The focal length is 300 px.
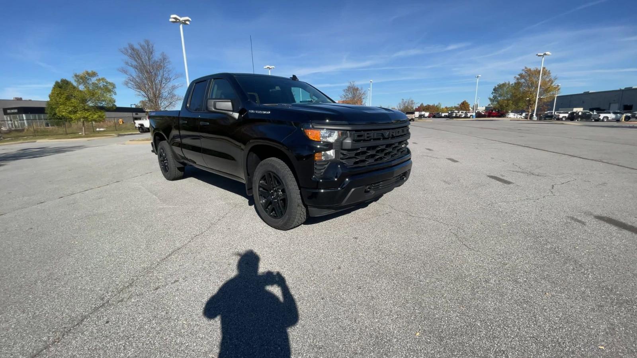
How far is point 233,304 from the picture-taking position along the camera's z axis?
226cm

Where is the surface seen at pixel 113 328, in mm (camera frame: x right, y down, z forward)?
(-1405, 1025, 2049)

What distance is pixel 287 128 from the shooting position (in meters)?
3.14

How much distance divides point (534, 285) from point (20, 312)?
3.98 m

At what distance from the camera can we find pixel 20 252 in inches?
126

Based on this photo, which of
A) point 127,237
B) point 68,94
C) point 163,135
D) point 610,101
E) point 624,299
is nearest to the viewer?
point 624,299

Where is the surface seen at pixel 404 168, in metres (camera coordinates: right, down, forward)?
(1.07, -0.14, 3.70)

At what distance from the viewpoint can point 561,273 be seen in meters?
2.59

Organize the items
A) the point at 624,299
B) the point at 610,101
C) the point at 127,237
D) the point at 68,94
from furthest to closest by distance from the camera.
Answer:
the point at 610,101
the point at 68,94
the point at 127,237
the point at 624,299

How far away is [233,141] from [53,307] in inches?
93.8

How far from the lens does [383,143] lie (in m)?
3.37

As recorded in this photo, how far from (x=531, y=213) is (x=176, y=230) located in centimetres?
463

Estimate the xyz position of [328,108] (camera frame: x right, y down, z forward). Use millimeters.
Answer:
(108, -779, 3311)

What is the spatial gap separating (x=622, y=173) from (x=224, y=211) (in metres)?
8.04

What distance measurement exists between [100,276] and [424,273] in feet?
9.50

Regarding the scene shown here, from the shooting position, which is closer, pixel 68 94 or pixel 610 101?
pixel 68 94

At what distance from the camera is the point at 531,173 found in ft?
20.9

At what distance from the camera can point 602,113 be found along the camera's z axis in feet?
138

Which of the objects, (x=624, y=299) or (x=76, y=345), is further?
(x=624, y=299)

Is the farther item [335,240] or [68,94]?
[68,94]

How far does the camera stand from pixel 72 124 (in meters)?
32.1

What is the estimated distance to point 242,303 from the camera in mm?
2273

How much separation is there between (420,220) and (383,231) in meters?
0.64
